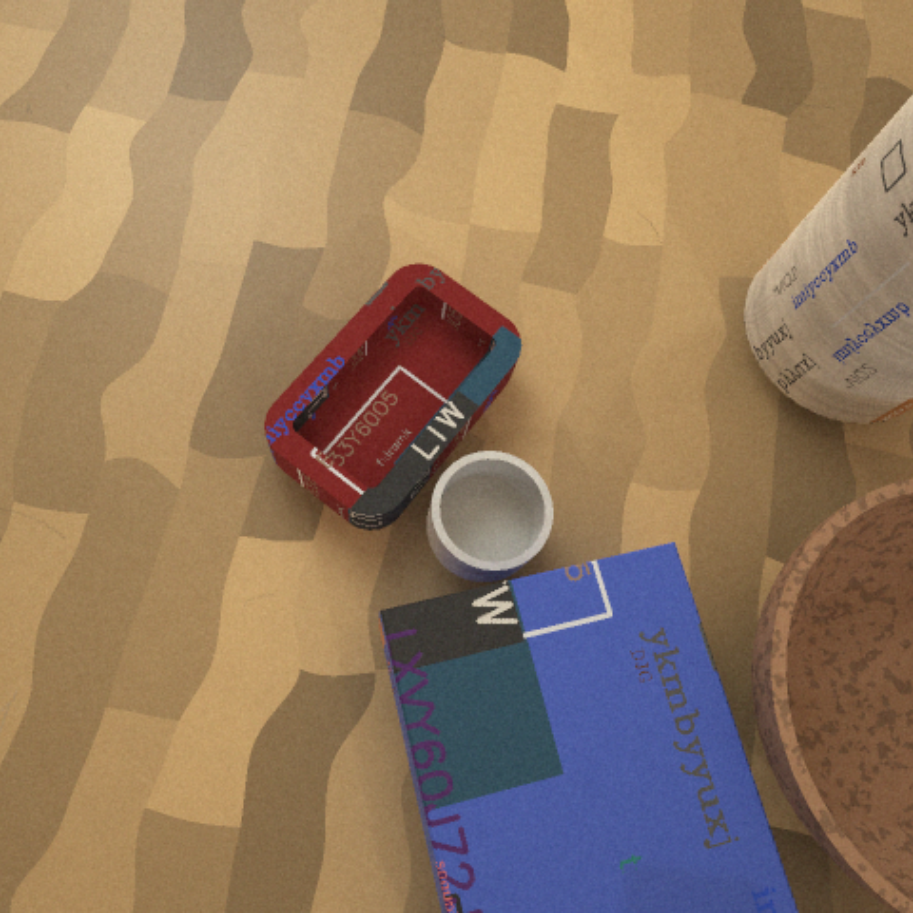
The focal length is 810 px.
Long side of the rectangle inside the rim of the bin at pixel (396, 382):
0.067 metres
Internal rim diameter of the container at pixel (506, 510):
0.033 metres
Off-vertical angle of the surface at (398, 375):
90 degrees
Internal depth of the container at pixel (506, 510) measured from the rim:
0.018 metres
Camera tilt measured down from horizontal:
71 degrees
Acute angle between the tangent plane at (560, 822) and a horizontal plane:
0 degrees
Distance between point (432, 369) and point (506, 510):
0.054 metres
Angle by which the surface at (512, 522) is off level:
0 degrees
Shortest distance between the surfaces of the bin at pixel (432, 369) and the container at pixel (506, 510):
0.005 metres
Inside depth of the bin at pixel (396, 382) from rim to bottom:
0.011 metres
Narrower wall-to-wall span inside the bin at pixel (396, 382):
0.034 metres
